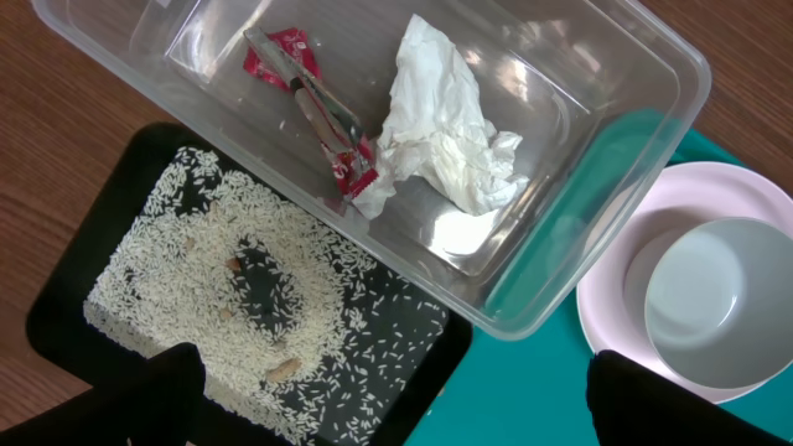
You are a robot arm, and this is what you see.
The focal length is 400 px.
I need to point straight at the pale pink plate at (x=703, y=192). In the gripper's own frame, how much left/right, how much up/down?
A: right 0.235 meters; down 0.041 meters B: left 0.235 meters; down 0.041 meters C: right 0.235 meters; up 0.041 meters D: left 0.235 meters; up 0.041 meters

A: right 0.235 meters; down 0.041 meters

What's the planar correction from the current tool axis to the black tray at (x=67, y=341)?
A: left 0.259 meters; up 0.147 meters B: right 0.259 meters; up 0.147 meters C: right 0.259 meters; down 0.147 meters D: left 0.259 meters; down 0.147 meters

D: left 0.259 meters; down 0.147 meters

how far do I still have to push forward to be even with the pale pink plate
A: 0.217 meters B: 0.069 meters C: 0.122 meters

A: 0.217 meters

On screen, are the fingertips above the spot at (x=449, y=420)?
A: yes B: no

A: yes

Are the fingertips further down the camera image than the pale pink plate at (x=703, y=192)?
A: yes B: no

A: yes

